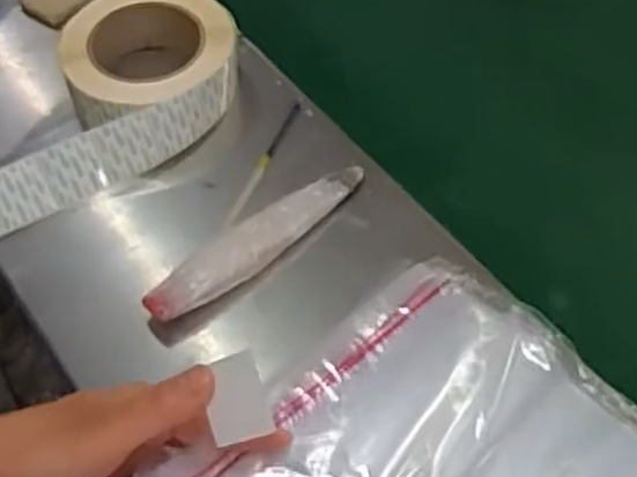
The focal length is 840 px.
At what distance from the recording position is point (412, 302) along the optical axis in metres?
0.478

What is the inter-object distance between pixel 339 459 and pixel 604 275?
263 millimetres

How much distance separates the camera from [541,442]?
43.7cm

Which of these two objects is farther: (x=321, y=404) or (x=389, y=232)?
(x=389, y=232)

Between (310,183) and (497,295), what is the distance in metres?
0.142

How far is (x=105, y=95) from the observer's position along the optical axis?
551 millimetres

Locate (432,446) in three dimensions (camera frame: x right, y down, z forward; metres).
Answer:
(0.058, 0.106, 0.433)

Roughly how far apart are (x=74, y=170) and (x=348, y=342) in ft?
0.702

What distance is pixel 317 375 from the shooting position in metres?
0.450

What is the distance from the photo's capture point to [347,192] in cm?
54.9

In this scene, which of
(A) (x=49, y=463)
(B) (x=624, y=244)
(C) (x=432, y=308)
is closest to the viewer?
(A) (x=49, y=463)

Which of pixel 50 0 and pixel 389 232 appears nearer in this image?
pixel 389 232

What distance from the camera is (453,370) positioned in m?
0.453

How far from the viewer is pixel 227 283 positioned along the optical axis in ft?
1.618

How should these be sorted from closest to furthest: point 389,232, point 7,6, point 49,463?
point 49,463, point 389,232, point 7,6

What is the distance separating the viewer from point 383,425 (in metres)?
0.439

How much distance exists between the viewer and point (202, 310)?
0.490 m

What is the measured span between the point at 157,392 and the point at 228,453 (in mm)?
69

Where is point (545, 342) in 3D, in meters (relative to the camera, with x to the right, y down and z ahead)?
(0.121, 0.056, 0.464)

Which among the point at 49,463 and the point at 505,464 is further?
the point at 505,464

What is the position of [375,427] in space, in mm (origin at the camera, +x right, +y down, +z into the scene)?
(29, 98, 439)

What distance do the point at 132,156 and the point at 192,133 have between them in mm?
44

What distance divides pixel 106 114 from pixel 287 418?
0.243 metres
